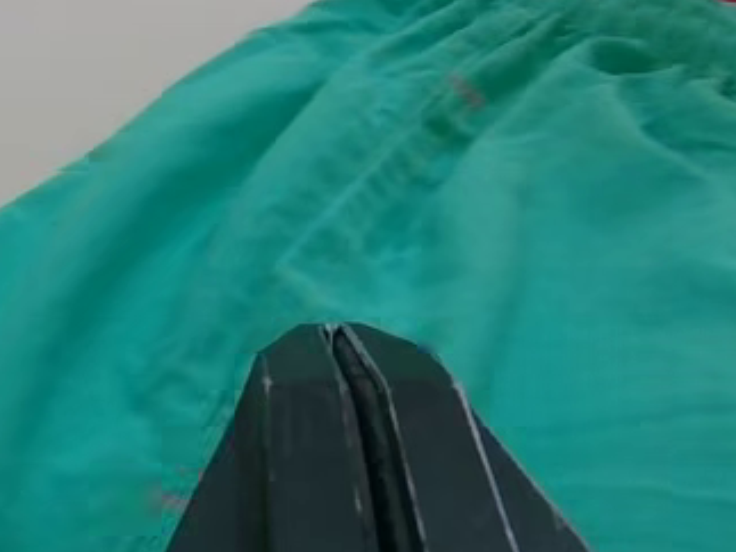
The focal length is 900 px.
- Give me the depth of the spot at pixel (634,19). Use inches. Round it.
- approximately 11 inches
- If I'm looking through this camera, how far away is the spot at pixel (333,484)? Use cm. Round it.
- approximately 7 centimeters
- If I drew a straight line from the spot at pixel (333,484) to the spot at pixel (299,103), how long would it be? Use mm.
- approximately 145 millimeters
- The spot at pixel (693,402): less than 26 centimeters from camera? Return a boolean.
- true
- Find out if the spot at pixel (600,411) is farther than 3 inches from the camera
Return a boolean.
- true
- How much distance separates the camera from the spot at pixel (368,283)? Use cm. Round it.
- approximately 15 centimeters
